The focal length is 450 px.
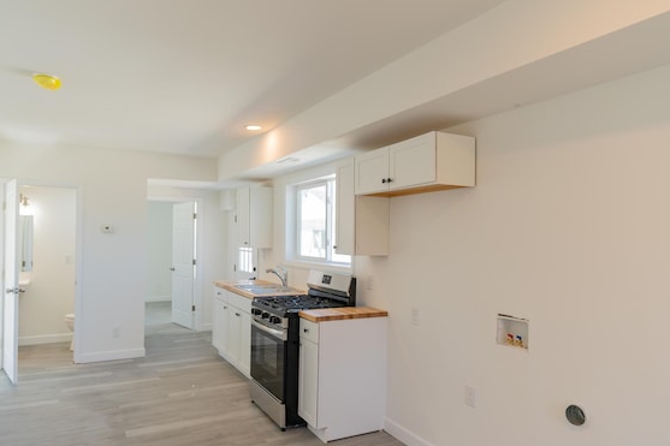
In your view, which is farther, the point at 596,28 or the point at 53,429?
the point at 53,429

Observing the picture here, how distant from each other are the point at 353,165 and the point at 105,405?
302 centimetres

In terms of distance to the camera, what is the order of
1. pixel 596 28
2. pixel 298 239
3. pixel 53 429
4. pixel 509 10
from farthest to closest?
pixel 298 239 → pixel 53 429 → pixel 509 10 → pixel 596 28

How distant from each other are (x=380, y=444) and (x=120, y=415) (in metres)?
2.17

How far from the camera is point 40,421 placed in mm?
3583

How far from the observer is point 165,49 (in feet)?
8.58

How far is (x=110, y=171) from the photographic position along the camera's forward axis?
5.47m

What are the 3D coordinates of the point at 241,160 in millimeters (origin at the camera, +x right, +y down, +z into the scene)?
(-1094, -727, 5278)

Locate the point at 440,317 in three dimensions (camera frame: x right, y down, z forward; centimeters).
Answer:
(72, 65, 309)

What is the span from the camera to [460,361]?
9.58ft

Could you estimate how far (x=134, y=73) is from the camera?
2.99 metres

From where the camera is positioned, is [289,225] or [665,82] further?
[289,225]

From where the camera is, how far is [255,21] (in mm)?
2266

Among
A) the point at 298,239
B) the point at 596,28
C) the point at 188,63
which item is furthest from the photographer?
the point at 298,239

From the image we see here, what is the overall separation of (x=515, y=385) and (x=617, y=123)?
4.81 ft

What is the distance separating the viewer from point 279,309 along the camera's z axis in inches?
144

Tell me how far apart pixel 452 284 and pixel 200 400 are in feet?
8.48

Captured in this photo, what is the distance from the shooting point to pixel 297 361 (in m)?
3.50

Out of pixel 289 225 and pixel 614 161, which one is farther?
pixel 289 225

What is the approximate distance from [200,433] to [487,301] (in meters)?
2.36

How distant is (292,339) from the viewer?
3.50 metres

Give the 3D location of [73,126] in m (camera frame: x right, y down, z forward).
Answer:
(-2.55, -0.94, 4.39)

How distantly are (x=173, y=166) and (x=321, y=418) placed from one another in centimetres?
392
